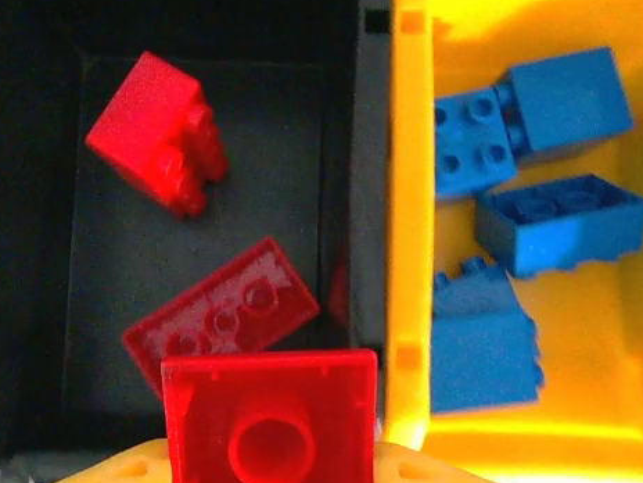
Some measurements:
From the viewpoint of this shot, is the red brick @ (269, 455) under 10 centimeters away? Yes.
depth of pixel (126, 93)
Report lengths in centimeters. 15.3
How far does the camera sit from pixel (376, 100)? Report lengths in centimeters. 14.8
